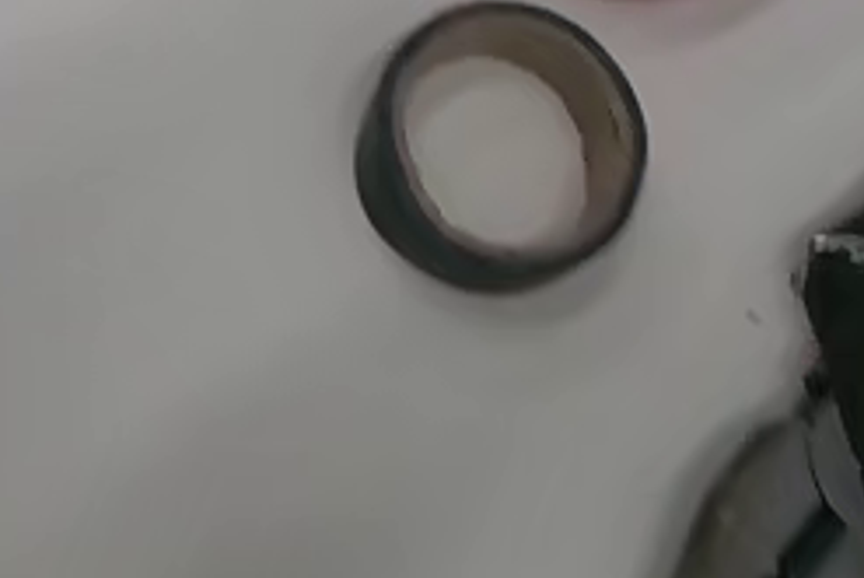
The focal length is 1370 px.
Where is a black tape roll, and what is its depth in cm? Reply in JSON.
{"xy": [515, 36], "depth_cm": 20.5}
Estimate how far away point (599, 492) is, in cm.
18.6
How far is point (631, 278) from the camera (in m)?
0.198
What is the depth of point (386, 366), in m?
0.188
